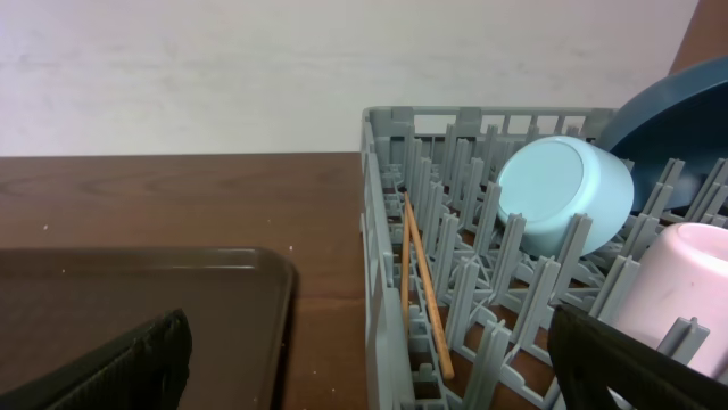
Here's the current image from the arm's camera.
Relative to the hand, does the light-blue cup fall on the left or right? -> My answer: right.
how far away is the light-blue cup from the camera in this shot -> I'd say 31.5 centimeters.
